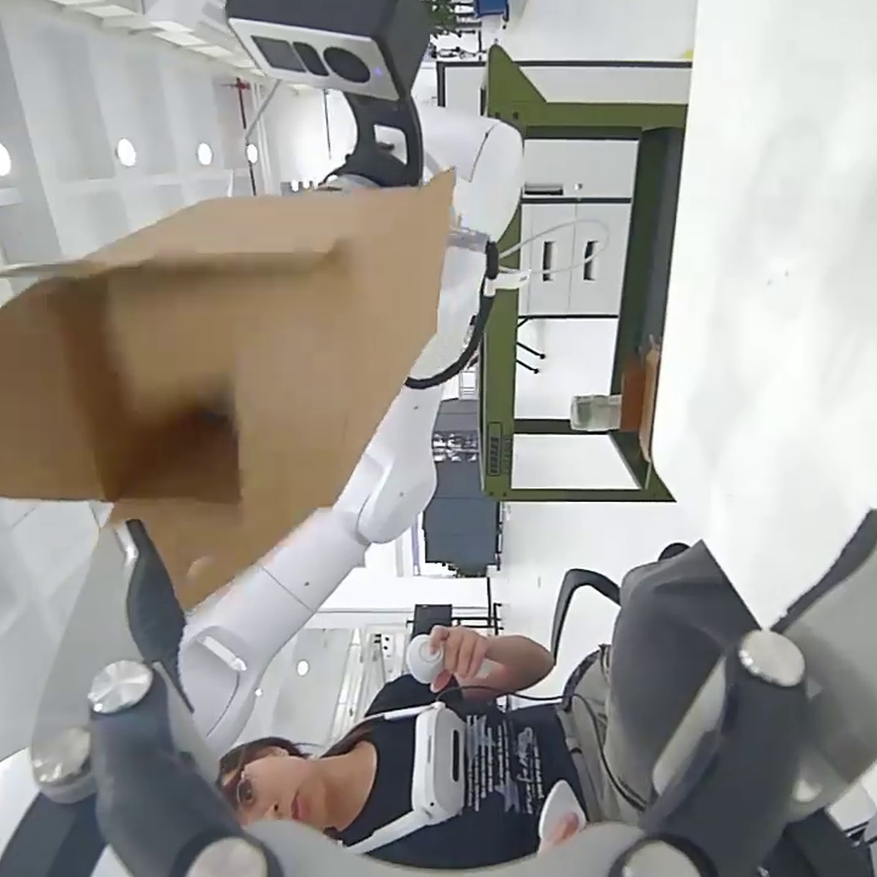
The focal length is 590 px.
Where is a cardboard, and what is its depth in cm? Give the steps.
Position in the image: (95, 394)
Endpoints: (100, 250), (278, 539)
Span in the image = sqrt((278 - 100)^2 + (539 - 250)^2) = 339 px
Real span ≈ 9.2 cm
Distance from the camera = focal length * real span / span in the image = 590 * 9.2 / 339 = 16.0 cm
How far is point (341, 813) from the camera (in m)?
0.831
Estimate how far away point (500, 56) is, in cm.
77.3
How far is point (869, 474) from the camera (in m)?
0.317
